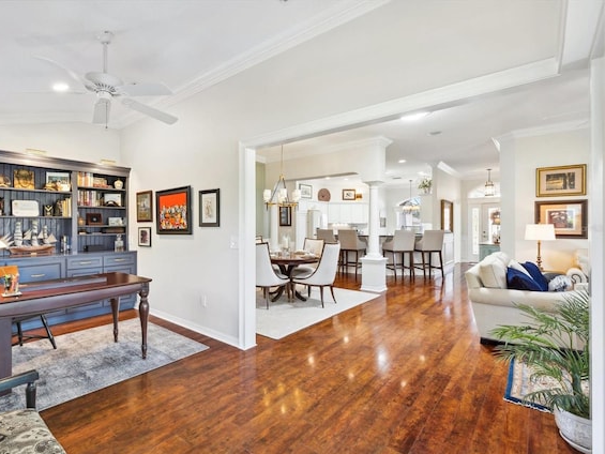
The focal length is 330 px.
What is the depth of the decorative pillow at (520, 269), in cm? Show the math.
Edges: (507, 266), (532, 278)
Real size ≈ 35.5 cm
Size in the image = √((532 − 507)² + (278 − 266)²) = 28 px
Distance from the camera = focal length × real size / size in the image = 330 × 35.5 / 28 = 418.4 cm
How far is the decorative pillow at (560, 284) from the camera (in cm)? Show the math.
Edges: (548, 283), (573, 283)
Real size ≈ 25.6 cm
Size in the image = 573 − 548 = 25 px
Distance from the camera = focal length × real size / size in the image = 330 × 25.6 / 25 = 337.9 cm
